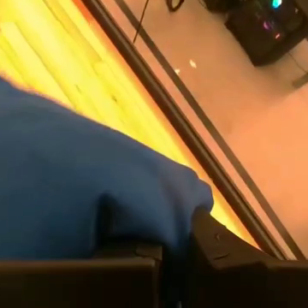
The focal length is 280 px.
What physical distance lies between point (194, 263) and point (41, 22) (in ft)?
1.494

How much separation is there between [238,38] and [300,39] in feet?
1.457

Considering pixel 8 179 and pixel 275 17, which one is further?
pixel 275 17

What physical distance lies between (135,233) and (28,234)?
36mm

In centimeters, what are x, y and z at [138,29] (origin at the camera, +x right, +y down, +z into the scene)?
(-10.6, -82.0, 183.3)

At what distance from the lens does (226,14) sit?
2288 millimetres

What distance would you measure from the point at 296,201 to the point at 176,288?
6.474 feet

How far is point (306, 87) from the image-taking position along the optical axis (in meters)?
2.451

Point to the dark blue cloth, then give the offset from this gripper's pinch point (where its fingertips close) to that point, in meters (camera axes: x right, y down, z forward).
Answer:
(153, 215), offset (-0.006, -0.001, -0.027)

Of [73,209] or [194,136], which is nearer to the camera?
[73,209]

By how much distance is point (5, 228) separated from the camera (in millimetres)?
85

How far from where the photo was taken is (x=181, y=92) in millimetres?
1781

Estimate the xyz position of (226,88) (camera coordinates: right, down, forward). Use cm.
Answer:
(49.3, -44.9, 193.4)

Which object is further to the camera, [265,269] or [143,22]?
[143,22]

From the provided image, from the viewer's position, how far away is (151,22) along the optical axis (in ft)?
6.097

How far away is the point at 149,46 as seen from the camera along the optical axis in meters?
1.816

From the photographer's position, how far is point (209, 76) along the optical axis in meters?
1.908

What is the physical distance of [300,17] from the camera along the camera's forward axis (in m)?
1.932
